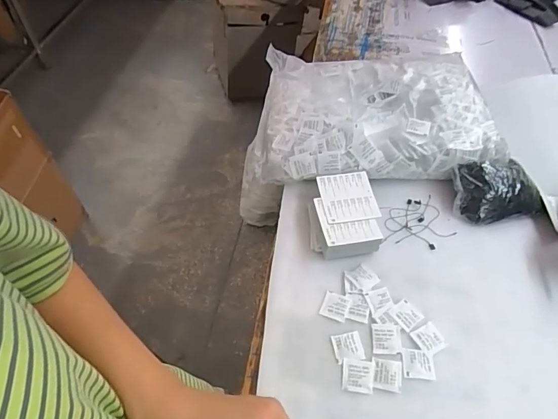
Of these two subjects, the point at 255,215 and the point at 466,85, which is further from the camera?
the point at 255,215

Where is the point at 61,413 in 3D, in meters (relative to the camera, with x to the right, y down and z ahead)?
(-0.106, 0.100, 0.196)

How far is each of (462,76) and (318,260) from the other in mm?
507

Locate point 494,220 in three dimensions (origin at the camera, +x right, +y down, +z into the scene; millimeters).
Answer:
(373, 20, 691)

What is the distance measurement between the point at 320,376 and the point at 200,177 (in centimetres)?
140.0

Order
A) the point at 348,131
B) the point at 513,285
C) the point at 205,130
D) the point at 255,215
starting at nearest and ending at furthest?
1. the point at 513,285
2. the point at 348,131
3. the point at 255,215
4. the point at 205,130

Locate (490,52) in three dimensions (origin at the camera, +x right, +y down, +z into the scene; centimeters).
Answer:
(57.6, -42.8, 108.8)

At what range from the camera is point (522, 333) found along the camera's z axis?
583 mm

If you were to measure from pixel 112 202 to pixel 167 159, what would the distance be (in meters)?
0.390

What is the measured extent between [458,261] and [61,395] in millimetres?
605

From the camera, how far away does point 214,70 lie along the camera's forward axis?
2.527 m

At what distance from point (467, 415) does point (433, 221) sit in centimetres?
31.1

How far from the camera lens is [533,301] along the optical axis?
0.614 metres

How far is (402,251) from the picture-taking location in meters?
0.671

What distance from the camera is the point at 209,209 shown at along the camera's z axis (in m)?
1.711

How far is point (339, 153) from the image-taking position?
717mm

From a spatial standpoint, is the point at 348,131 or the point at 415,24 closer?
the point at 348,131

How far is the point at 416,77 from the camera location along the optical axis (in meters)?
0.836

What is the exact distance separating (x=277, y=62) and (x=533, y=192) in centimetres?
58.2

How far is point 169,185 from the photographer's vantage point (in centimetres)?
178.0

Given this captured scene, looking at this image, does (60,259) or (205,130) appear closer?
(60,259)

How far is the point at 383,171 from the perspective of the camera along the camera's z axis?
2.378ft

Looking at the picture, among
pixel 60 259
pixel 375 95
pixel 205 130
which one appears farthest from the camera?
pixel 205 130
